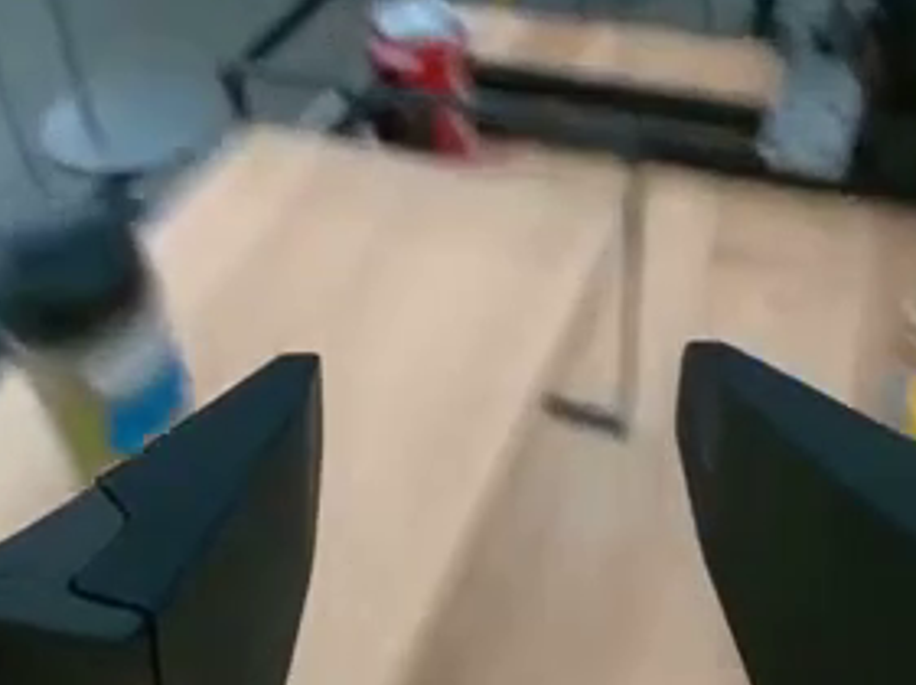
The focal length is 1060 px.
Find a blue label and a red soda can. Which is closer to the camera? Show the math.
Blue label: at (154, 396), depth ≈ 31.5 cm
Red soda can: at (415, 21), depth ≈ 65.6 cm
Compare the depths: 31.5 < 65.6
Closer to the camera: blue label
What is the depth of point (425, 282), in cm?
42.7
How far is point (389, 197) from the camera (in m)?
0.473
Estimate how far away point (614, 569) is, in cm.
48.3
